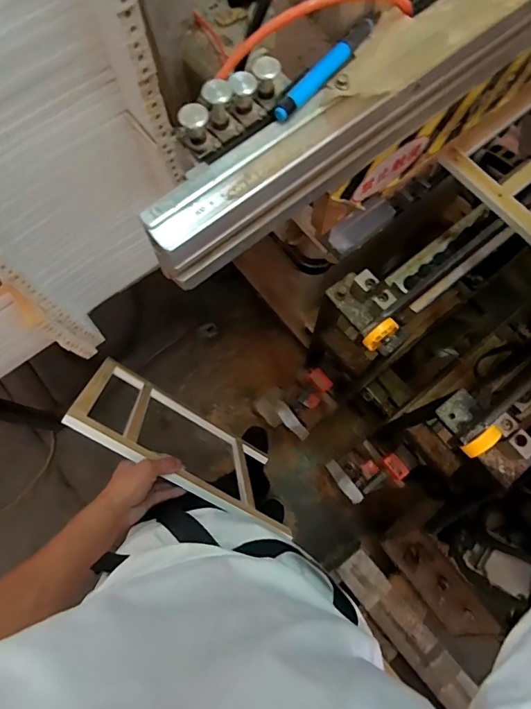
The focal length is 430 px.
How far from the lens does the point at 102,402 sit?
54.54 inches

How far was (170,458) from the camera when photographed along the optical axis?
0.637 meters

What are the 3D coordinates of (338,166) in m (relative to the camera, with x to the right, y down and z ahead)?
(0.062, -0.158, 0.363)

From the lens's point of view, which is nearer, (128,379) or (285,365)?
(128,379)

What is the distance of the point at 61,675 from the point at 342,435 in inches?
51.63

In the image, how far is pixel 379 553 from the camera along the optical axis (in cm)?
133.7

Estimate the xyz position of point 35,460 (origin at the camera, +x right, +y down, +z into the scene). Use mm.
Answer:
(-819, 377, 1537)

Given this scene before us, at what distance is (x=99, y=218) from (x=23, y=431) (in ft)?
3.605

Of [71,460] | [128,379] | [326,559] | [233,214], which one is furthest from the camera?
[71,460]

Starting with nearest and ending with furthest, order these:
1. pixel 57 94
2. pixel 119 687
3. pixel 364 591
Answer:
pixel 119 687
pixel 57 94
pixel 364 591

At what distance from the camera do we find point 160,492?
25.59 inches

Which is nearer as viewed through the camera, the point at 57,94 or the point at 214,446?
the point at 57,94

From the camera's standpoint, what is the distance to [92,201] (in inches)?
26.58

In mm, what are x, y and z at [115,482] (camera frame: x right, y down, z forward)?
(-201, 171, 578)

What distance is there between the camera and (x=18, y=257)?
66.3cm

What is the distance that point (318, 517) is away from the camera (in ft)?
4.741

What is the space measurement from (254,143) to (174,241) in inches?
3.55

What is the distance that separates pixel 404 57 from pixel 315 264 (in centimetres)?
69.9

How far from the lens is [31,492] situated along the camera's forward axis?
1545 millimetres

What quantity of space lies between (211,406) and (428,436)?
90.1cm

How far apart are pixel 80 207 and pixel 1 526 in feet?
4.489

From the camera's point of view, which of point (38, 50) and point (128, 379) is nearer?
point (38, 50)

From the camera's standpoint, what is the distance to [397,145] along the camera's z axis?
415 mm
